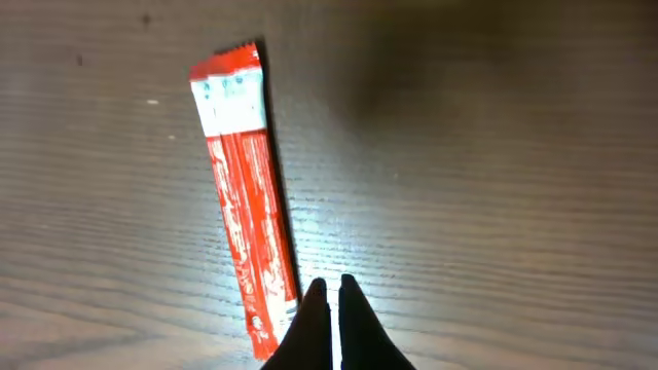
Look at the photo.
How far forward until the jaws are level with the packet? 6.9 cm
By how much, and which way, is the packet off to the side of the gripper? left: 3.9 cm
